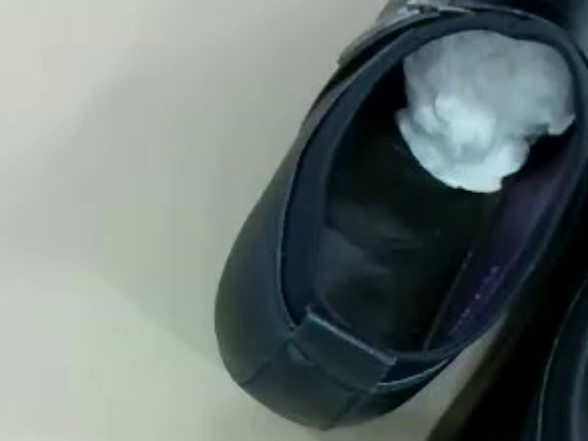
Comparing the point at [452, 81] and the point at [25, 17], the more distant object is the point at [25, 17].
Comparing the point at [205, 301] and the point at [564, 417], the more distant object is the point at [205, 301].
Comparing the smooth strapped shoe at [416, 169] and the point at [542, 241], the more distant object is the smooth strapped shoe at [416, 169].
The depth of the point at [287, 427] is 255 mm.
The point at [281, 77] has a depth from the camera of 286 mm.
